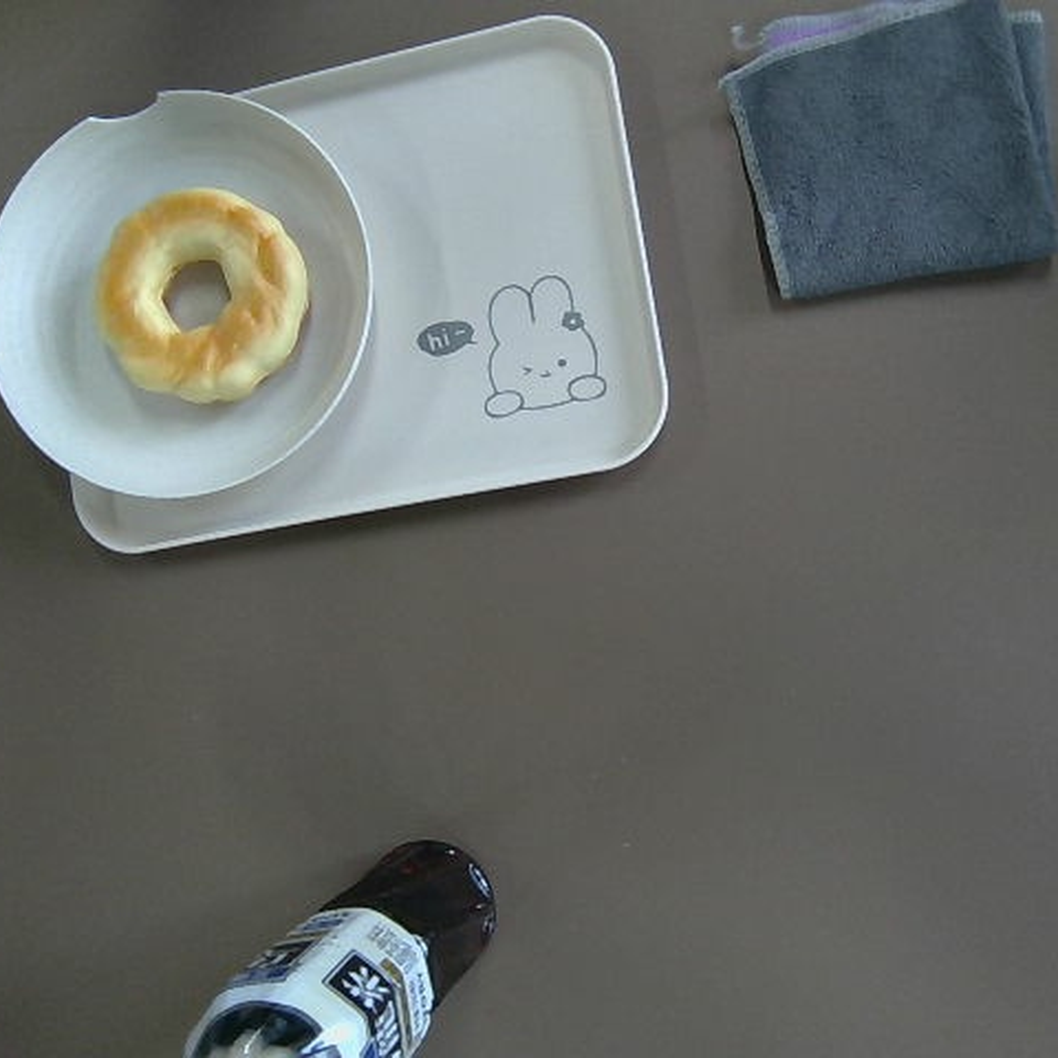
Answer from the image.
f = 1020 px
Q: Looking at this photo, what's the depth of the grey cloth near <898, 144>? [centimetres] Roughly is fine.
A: About 46 cm.
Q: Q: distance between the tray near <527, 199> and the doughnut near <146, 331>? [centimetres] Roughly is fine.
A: About 19 cm.
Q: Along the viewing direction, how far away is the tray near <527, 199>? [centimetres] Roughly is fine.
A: About 49 cm.
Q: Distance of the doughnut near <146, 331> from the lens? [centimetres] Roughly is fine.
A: About 49 cm.
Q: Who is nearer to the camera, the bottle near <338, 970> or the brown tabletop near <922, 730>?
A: The bottle.
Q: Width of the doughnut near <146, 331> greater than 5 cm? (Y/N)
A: Y.
